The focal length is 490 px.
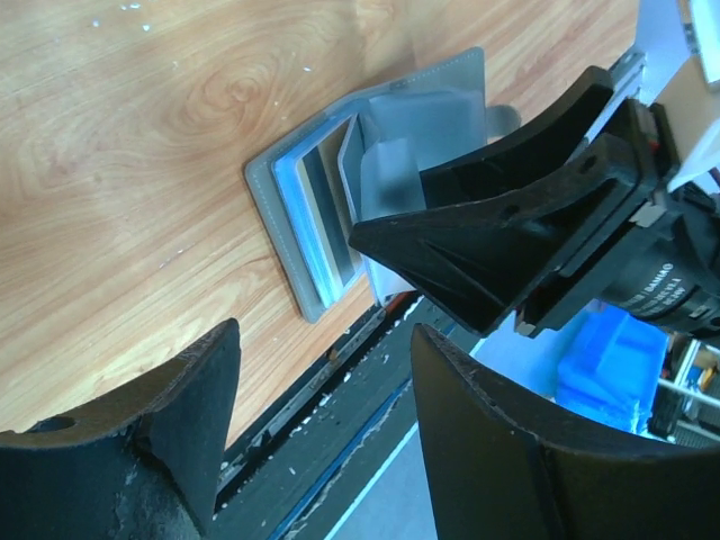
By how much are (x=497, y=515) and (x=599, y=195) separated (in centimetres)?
13.0

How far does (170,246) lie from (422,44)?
198 mm

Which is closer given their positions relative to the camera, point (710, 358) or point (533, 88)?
point (533, 88)

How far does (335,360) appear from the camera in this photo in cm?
32.9

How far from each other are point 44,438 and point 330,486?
32.0 centimetres

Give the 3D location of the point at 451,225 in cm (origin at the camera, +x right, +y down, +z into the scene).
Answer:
(3.8, -1.9, 20.8)

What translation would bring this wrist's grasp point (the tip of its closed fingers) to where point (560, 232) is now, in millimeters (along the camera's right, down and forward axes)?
(86, -33, 38)

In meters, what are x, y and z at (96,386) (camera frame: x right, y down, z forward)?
(-0.111, 0.049, 0.196)

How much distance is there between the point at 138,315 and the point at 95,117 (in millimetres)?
82

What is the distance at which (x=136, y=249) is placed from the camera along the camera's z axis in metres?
0.193

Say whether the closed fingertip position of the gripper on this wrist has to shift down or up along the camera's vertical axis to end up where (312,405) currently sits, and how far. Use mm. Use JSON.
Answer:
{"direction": "down", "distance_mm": 71}

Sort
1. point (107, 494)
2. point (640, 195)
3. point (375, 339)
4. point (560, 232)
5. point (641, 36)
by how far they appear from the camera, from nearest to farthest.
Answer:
1. point (107, 494)
2. point (640, 195)
3. point (560, 232)
4. point (375, 339)
5. point (641, 36)

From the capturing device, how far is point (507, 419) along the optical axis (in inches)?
3.12

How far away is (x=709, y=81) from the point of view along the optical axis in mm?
160

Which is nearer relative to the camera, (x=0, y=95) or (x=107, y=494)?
(x=107, y=494)

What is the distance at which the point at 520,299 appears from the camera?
0.688ft

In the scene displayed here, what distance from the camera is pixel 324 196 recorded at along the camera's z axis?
0.254m

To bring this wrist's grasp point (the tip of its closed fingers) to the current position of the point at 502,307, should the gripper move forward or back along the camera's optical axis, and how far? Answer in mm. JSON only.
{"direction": "forward", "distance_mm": 69}

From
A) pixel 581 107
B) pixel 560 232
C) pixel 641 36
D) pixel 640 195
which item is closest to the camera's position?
pixel 640 195

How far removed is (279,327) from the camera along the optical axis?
27.1 centimetres

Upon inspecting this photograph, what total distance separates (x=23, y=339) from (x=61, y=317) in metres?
0.015

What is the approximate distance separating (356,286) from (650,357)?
27.25 inches

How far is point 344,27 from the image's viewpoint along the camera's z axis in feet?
0.808

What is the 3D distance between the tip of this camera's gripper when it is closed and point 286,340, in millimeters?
135

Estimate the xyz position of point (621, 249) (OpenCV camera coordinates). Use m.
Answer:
(0.095, -0.008, 0.183)

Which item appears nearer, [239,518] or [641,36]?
[239,518]

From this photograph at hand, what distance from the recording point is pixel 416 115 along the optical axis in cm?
26.7
